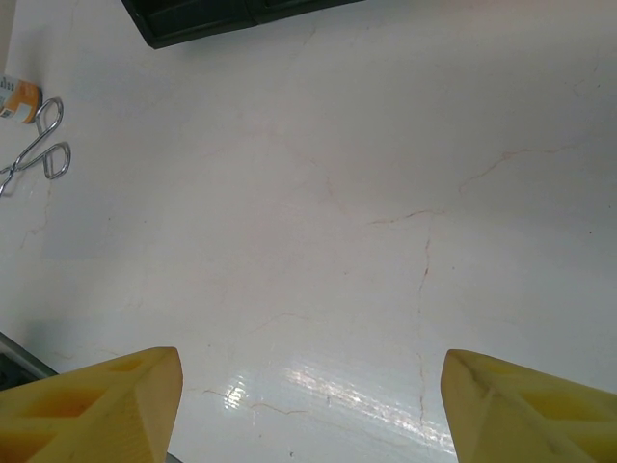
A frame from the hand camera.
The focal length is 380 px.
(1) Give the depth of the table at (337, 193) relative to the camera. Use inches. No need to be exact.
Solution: 10in.
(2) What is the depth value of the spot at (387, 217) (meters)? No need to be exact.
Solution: 0.23m.
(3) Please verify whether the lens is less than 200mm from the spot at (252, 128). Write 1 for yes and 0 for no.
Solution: 0
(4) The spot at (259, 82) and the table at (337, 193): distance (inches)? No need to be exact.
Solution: 5in.
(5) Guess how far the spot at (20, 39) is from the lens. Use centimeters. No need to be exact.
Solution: 55cm.
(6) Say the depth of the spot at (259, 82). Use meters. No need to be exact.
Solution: 0.30m.
